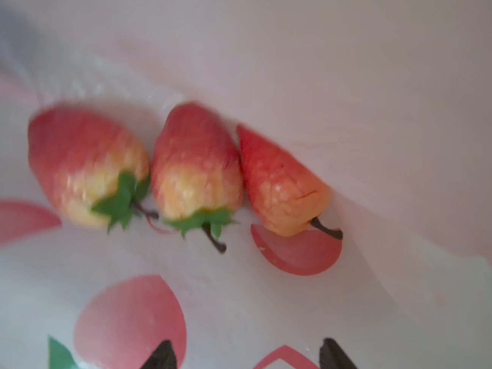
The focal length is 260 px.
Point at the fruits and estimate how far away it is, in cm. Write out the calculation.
Location: (190, 171)
Edge pixels: (178, 230), (218, 116)
Size in the image = √((218 − 178)² + (230 − 116)²) = 121 px
Actual size ≈ 7.8 cm
Depth = focal length × actual size / size in the image = 260 × 7.8 / 121 = 16.8 cm
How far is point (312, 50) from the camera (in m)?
0.202
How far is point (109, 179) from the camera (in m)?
0.158
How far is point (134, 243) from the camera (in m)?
0.167
